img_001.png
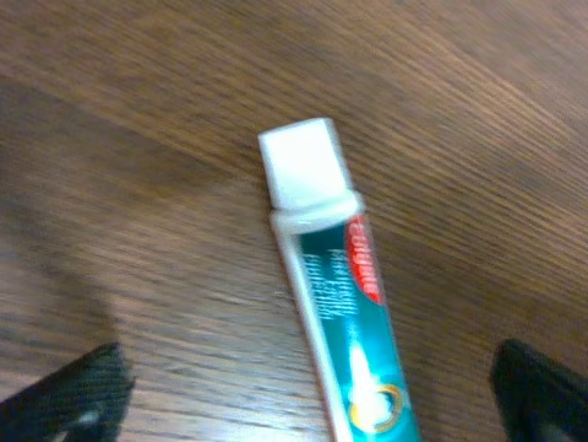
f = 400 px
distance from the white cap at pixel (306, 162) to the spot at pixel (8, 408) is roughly 3 inches
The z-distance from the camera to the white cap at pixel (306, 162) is 4 inches.
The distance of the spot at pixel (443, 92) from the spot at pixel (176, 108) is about 3 inches.
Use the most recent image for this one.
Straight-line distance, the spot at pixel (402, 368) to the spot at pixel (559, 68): 5 inches.
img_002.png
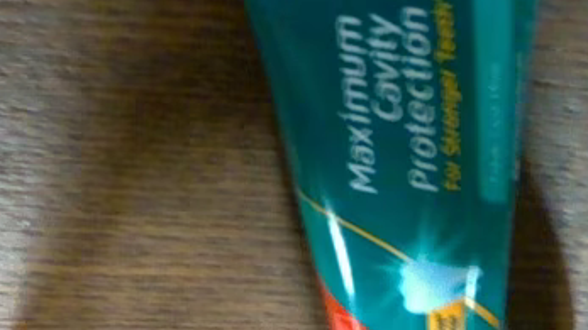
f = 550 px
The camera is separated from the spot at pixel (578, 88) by 3 inches.
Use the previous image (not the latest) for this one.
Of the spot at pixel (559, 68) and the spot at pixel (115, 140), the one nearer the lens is the spot at pixel (115, 140).
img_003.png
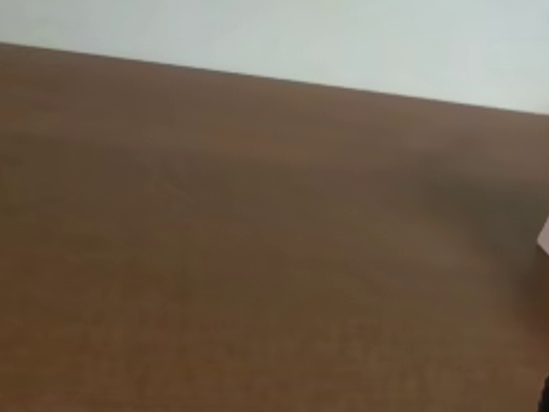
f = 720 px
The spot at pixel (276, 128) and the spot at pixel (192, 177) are 4 inches apart.
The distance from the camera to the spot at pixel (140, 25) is 24 inches.
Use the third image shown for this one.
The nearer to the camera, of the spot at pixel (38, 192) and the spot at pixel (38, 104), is the spot at pixel (38, 192).
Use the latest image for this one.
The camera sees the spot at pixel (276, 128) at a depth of 22 inches.
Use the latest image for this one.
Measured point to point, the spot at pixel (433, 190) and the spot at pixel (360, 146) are 3 inches apart.
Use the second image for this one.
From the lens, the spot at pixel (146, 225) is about 3 inches away.
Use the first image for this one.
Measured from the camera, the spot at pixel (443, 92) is 5 inches away.
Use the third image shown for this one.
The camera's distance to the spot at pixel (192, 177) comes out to 19 inches.
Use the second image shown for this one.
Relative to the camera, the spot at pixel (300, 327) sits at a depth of 4 inches.
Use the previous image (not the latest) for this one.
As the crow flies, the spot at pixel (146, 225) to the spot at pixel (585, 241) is 3 inches.
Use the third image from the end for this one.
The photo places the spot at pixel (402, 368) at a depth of 5 inches.
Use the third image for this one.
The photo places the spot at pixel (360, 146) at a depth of 22 inches.
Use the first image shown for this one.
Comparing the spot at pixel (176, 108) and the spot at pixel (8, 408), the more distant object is the spot at pixel (176, 108).
